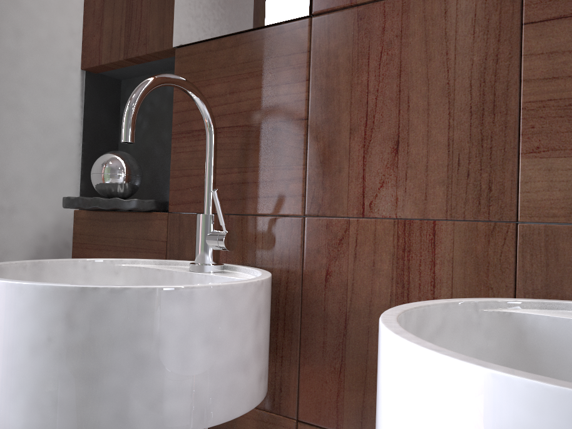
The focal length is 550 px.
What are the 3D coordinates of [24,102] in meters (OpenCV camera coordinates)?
(-0.55, -0.23, 1.14)

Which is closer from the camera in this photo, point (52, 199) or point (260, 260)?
point (260, 260)

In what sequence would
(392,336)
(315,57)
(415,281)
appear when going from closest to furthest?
(392,336) < (415,281) < (315,57)

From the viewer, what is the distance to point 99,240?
118 cm

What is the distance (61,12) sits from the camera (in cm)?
121

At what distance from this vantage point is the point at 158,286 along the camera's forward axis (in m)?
0.62

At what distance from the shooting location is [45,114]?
3.89 feet

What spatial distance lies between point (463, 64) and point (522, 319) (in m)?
0.34

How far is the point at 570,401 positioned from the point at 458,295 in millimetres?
459

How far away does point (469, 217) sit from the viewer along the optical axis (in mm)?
718

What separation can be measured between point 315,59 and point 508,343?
1.65ft

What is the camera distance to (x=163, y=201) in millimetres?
1112

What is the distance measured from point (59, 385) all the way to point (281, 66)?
0.58 metres

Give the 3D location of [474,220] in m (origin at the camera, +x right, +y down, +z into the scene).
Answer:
(0.24, 0.01, 0.72)

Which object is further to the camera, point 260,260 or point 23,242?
point 23,242

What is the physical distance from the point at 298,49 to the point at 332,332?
0.45m

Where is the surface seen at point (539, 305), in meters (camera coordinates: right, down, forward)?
(0.28, 0.10, 0.62)

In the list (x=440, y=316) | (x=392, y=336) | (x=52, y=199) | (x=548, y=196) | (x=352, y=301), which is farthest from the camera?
(x=52, y=199)

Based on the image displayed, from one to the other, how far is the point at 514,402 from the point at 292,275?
23.5 inches

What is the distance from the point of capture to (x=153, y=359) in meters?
0.61

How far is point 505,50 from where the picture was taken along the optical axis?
2.29 ft

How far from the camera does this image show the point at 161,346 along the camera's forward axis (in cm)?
61
